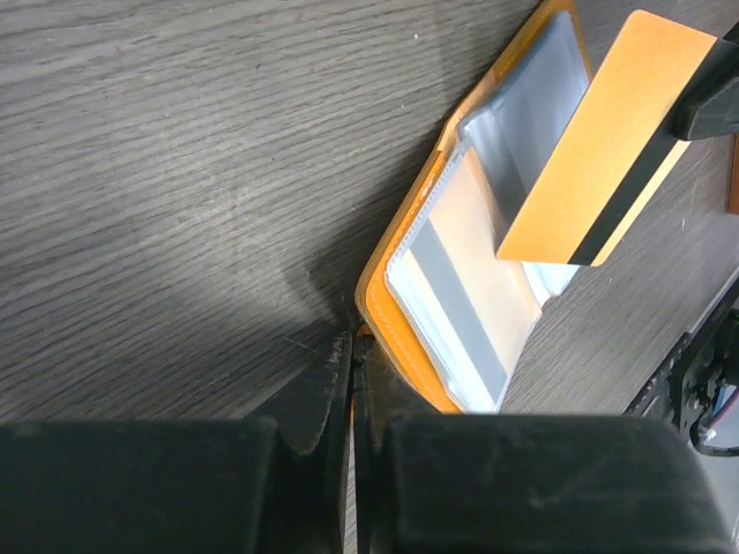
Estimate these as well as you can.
### Where along the depth axis is point (311, 337), counting from the camera in cm? Reply in plain English.
Its depth is about 14.3 cm.

### How far back is point (271, 81) relative to point (49, 130), as seen by the camera in cm? Reply in plain English.
Point (271, 81) is farther by 2.9 cm.

### whether point (443, 157) is farther from the viewer than point (32, 150)
Reply YES or NO.
YES

### How much distance separates the camera from point (394, 335) in cm? Reply in plain English.
I'd estimate 14.8 cm.

### distance from point (443, 157) to point (621, 312) in cm? Reply in plain English.
Straight line: 19.7 cm.

### Point (621, 312) — depth in cm? Reply in plain English.
Roughly 29.8 cm from the viewpoint.

